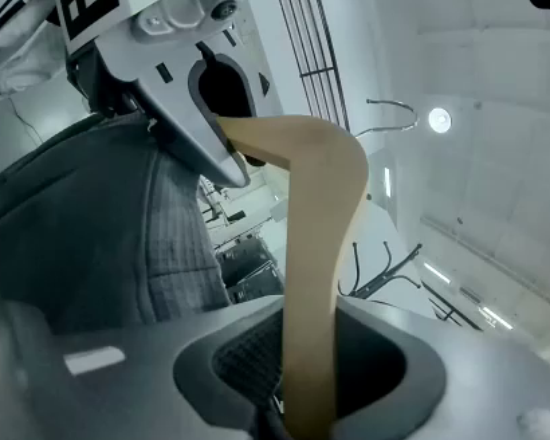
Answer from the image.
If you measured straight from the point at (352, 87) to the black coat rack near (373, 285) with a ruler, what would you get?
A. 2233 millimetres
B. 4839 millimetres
B.
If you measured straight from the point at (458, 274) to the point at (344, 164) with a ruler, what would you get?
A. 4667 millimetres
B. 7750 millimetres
B.
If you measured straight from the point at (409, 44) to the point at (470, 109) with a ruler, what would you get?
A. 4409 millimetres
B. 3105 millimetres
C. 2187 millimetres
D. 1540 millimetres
C.
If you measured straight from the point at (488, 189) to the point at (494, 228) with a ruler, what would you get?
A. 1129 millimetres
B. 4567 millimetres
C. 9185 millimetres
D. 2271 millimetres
A.
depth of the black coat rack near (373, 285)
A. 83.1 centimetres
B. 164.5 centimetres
A.
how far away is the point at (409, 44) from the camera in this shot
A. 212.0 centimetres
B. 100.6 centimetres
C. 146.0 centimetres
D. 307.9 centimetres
D.
